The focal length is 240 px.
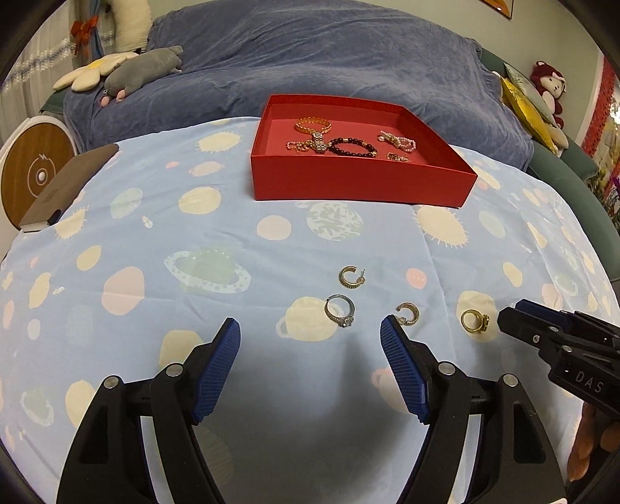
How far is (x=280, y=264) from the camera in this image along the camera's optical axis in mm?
180

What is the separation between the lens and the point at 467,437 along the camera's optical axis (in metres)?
0.10

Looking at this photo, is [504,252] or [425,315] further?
[504,252]

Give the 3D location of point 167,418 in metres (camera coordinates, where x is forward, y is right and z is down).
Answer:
(0.049, -0.041, 0.046)

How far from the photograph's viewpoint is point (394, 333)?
10.1 centimetres

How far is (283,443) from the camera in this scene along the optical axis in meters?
0.10

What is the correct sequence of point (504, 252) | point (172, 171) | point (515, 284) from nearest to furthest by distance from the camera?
1. point (515, 284)
2. point (504, 252)
3. point (172, 171)

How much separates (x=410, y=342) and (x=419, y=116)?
2.925 feet

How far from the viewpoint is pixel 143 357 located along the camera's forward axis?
0.12 meters

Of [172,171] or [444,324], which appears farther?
[172,171]

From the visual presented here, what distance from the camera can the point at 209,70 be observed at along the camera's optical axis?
0.73 metres

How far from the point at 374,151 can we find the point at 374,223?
0.14 meters

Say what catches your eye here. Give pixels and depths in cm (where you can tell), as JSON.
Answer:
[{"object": "blue cloth", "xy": [194, 240], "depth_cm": 18.6}, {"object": "dark bead bracelet", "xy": [353, 146]}, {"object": "red box", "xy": [360, 186], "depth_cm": 21.9}, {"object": "silver ring", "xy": [340, 310]}]

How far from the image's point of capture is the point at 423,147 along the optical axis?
310 mm

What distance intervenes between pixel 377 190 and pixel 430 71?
3.966 feet

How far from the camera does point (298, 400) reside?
0.12 m

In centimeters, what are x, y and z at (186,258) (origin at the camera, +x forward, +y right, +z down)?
(17.5, -10.0, -0.2)

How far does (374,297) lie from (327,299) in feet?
0.11
